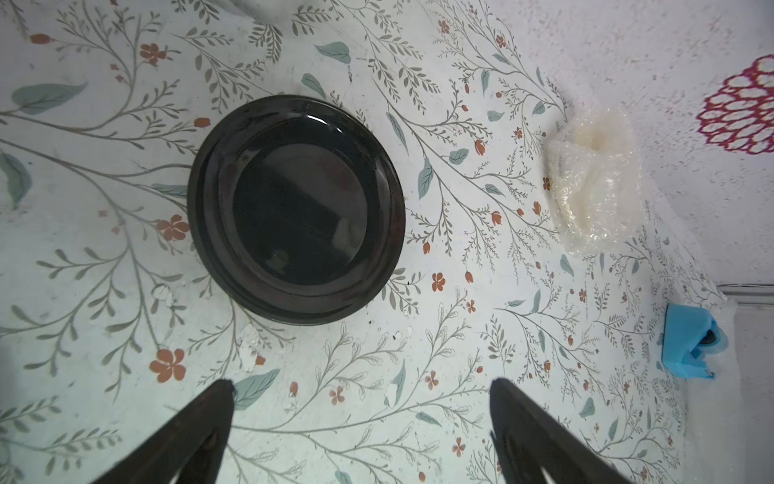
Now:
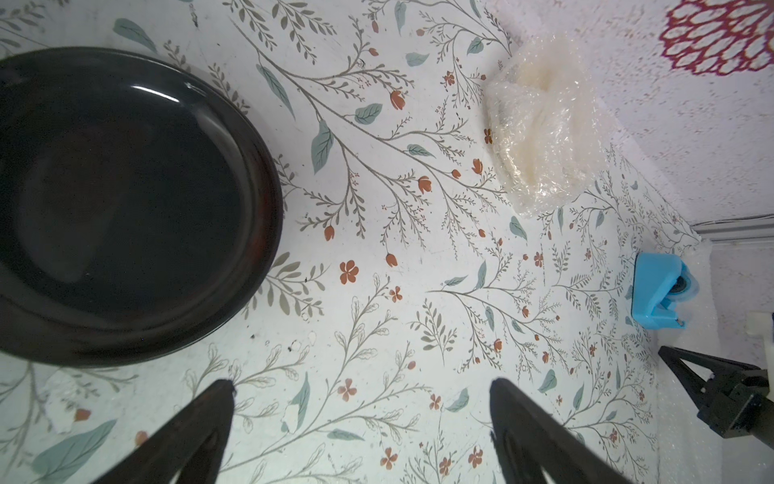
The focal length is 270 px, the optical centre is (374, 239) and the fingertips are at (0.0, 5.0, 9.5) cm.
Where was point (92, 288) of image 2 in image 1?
[279, 264]
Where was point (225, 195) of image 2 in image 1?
[365, 208]
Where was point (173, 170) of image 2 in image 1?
[336, 186]
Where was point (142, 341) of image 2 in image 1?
[304, 310]
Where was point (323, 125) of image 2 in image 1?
[427, 162]
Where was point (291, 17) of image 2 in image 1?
[411, 78]
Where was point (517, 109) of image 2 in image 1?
[576, 165]
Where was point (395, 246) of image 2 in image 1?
[472, 266]
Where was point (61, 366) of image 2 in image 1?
[255, 316]
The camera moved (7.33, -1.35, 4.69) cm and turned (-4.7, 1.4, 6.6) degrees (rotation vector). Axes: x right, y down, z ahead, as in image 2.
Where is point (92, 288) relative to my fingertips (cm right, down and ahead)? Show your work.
Match in image 1: (279, 264)
Lens distortion: small
Without the rotation = (279, 264) rotated by (4.7, -1.4, -6.6) degrees = (274, 253)
Shift in x = 274 - 92 = 182 px
Pixels from centre = 274 - 374 = -100 px
Depth = (focal length * move right - pixels from centre * move ahead) / shift = (270 * 7.33 - (-100) * 4.69) / 182 = (1979.1 - (-469)) / 182 = 2448.1 / 182 = 13.5 cm
Right of the camera: about -14.1 cm
Down from the camera: about 2.3 cm
From the fingertips = (right, down, depth) - fingertips = (-14.1, 2.3, 13.5) - (0.0, 5.0, 9.5) = (-14.1, -2.7, 4.0) cm
Between the fingers? no
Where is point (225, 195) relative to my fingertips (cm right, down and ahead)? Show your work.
Match in image 1: (365, 208)
Lens distortion: small
Without the rotation = (365, 208) rotated by (4.7, -1.4, -6.6) degrees = (353, 187)
Shift in x = 353 - 225 = 128 px
Pixels from centre = 353 - 374 = -21 px
Depth = (focal length * move right - pixels from centre * move ahead) / shift = (270 * 7.33 - (-21) * 4.69) / 128 = (1979.1 - (-98.49)) / 128 = 2077.59 / 128 = 16.2 cm
Right of the camera = (x - centre x) * depth / focal length = (225 - 374) * 16.2 / 270 = -8.9 cm
Down from the camera = (y - centre y) * depth / focal length = (195 - 239) * 16.2 / 270 = -2.6 cm
From the fingertips = (right, down, depth) - fingertips = (-8.9, -2.6, 16.2) - (0.0, 5.0, 9.5) = (-8.9, -7.6, 6.7) cm
Between the fingers? no
